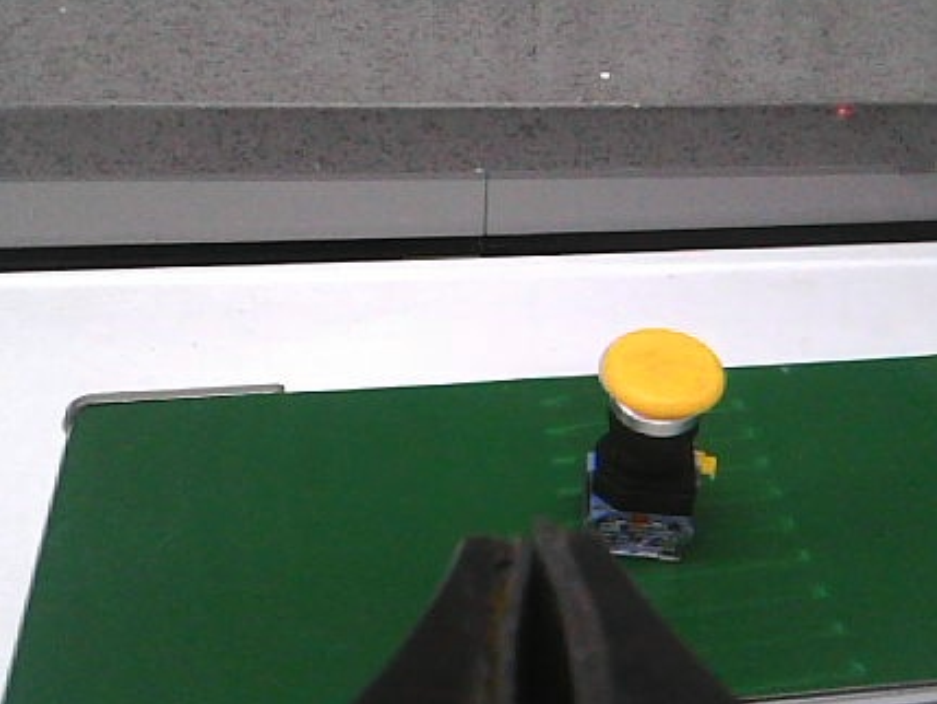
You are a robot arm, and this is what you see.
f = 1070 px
Tell me how wide the yellow button is. I need it in cm.
3.7
